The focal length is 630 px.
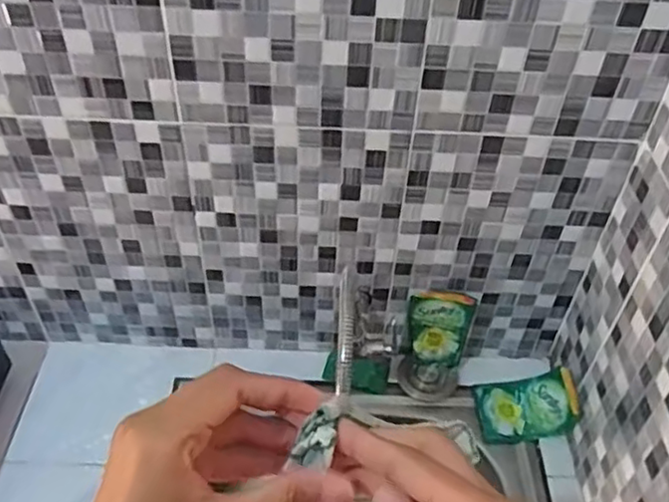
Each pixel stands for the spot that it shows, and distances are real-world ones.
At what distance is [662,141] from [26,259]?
761 millimetres

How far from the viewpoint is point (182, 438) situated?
27.1 centimetres

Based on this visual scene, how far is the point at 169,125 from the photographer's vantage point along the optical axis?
0.676m

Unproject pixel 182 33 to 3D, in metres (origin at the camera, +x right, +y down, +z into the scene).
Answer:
(-0.144, -0.207, 0.604)

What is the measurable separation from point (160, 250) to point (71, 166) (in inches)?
6.05

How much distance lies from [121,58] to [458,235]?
1.405ft

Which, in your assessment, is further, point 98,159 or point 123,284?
point 123,284

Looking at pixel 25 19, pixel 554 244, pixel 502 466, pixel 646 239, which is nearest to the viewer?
pixel 25 19

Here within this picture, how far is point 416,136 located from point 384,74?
85mm

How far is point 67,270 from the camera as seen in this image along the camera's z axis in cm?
83.3

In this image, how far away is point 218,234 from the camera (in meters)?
0.787

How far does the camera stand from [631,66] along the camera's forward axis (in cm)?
61.5

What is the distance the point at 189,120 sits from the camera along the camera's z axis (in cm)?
67.2

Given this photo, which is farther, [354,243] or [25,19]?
[354,243]

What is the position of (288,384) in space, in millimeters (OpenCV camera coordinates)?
(-22, 65, 307)

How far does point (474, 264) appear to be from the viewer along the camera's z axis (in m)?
0.814

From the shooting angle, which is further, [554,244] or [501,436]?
[501,436]

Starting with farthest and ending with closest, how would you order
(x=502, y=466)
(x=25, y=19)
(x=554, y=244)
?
(x=502, y=466) → (x=554, y=244) → (x=25, y=19)

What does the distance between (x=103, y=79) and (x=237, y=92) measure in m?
0.135

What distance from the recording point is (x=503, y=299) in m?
0.859

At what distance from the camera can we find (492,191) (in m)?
0.731

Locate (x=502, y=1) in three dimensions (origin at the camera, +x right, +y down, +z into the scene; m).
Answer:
(0.152, -0.226, 0.576)

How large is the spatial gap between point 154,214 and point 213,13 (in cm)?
26.8
